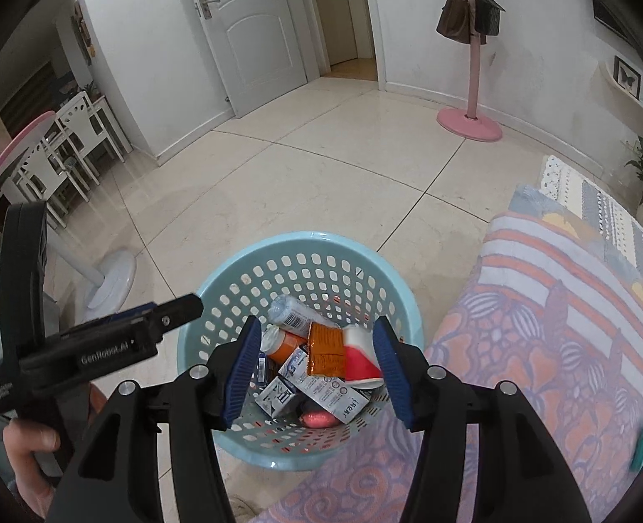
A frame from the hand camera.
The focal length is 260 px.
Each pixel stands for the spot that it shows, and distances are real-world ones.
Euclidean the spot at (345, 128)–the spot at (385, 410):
1275 millimeters
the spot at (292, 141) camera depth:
1170 millimeters
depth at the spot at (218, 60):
1206 millimeters
